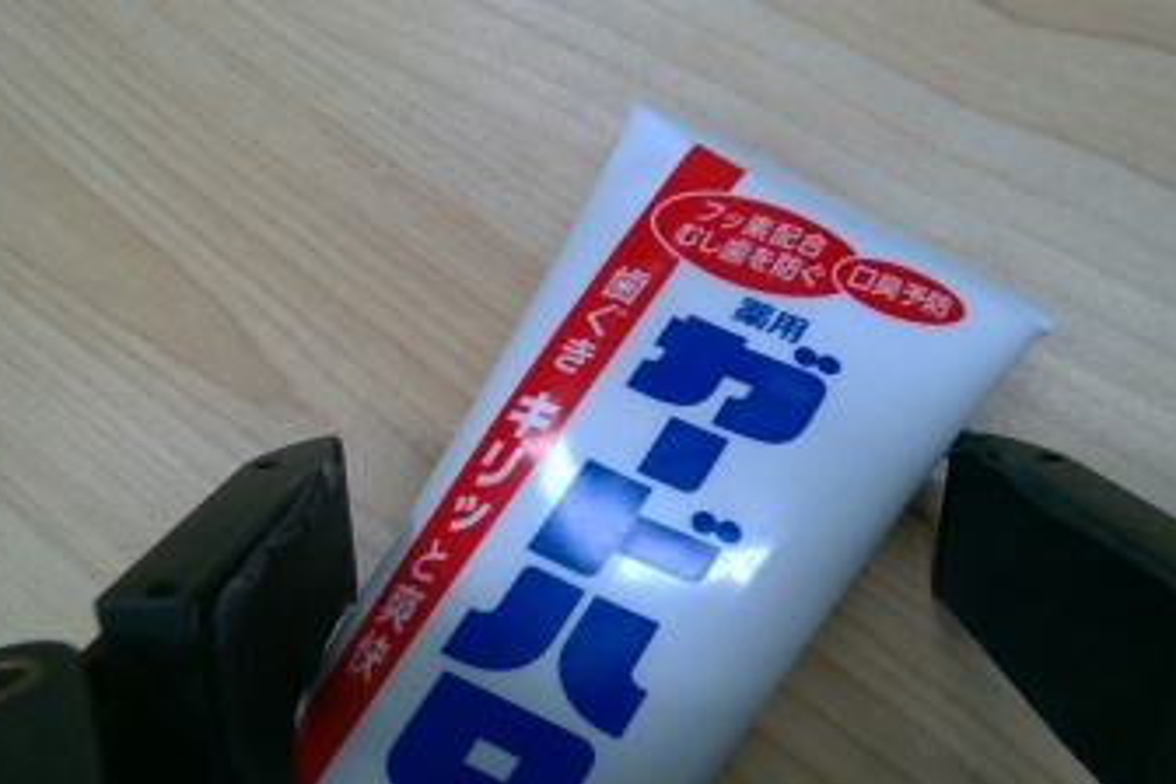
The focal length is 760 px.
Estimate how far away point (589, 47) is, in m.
0.118
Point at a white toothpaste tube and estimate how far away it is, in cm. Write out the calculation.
Position in the image: (754, 362)
Edge pixels: (446, 458), (797, 656)
Apparent size = sqrt((797 - 446)^2 + (656 - 458)^2) = 403 px
Actual size ≈ 4.7 cm
Distance = focal length * actual size / apparent size = 760 * 4.7 / 403 = 8.9 cm
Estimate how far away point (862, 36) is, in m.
0.114
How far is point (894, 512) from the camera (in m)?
0.087
